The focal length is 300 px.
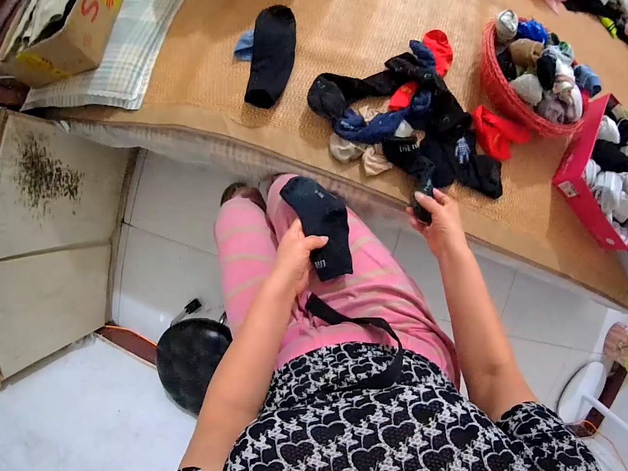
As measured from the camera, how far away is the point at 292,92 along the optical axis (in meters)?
0.534

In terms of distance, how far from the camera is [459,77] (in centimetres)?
52.0

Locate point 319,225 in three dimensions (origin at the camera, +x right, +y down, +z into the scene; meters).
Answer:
(0.008, -0.015, 0.478)

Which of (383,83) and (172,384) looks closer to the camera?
(383,83)

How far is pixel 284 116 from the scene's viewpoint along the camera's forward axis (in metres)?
0.536

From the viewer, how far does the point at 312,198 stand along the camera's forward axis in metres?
0.489

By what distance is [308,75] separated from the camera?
1.752 feet

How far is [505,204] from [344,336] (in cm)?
41.2

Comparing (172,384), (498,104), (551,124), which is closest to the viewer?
(551,124)

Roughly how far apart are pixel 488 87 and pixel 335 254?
483 mm

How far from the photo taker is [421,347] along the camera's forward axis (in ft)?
1.360

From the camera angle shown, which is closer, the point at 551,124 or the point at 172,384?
the point at 551,124

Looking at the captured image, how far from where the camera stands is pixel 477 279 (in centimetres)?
38.7

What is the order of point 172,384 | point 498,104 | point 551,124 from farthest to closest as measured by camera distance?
point 172,384, point 498,104, point 551,124

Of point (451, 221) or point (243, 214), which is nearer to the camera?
point (451, 221)

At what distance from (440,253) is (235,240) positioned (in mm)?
361

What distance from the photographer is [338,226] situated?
47.6 centimetres

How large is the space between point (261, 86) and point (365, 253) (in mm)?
373

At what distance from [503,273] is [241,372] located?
39.37 inches

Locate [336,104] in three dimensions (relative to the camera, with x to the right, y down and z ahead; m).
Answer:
(0.037, -0.234, 0.507)

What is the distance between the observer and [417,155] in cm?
50.2

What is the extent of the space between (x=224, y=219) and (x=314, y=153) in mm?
210

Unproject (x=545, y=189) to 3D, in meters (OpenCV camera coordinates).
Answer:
(0.498, -0.107, 0.511)
